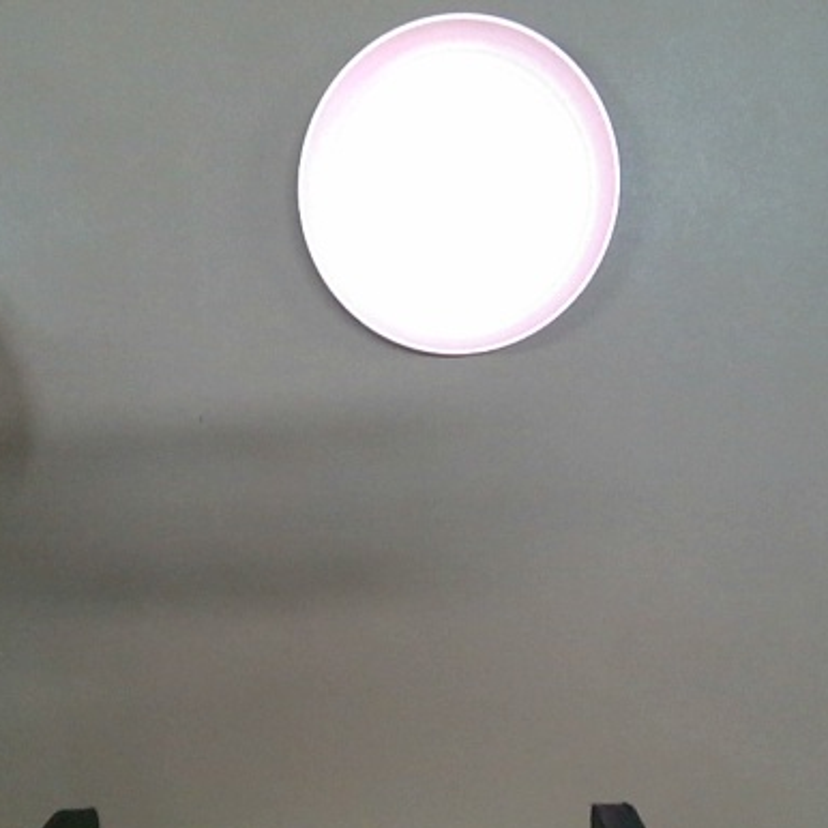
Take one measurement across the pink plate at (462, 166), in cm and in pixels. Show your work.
Actual span: about 19.6 cm
Edge pixels: (299, 184), (618, 184)
Span in pixels = 618 - 299 = 319 px
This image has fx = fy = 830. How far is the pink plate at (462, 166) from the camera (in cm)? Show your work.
Distance = focal length * actual span / span in pixels = 830 * 19.6 / 319 = 51.0 cm
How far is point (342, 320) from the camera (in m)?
0.55
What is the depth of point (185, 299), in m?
0.56
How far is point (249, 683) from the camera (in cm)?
62.8
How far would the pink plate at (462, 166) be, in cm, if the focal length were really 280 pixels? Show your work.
Distance = focal length * actual span / span in pixels = 280 * 19.6 / 319 = 17.2 cm
